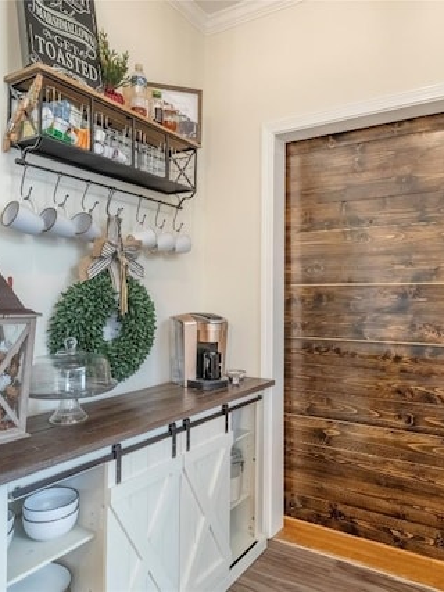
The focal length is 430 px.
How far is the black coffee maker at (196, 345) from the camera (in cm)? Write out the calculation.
Edges: (199, 312), (199, 387)
Physical span ≈ 35.3 cm
Apparent span = 387 - 312 = 75 px
Depth = focal length × physical span / apparent span = 430 × 35.3 / 75 = 202.4 cm
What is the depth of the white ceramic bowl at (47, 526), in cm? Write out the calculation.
Edges: (23, 530), (76, 522)
Physical span ≈ 16.0 cm
Apparent span = √((76 - 23)² + (530 - 522)²) = 54 px
Depth = focal length × physical span / apparent span = 430 × 16.0 / 54 = 127.4 cm
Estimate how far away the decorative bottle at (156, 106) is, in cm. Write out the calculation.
Edges: (157, 89), (156, 122)
Physical span ≈ 14.9 cm
Apparent span = √((157 - 156)² + (122 - 89)²) = 33 px
Depth = focal length × physical span / apparent span = 430 × 14.9 / 33 = 194.2 cm
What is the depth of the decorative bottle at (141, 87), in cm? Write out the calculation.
Edges: (140, 64), (140, 114)
Physical span ≈ 21.4 cm
Apparent span = 114 - 64 = 50 px
Depth = focal length × physical span / apparent span = 430 × 21.4 / 50 = 184.0 cm
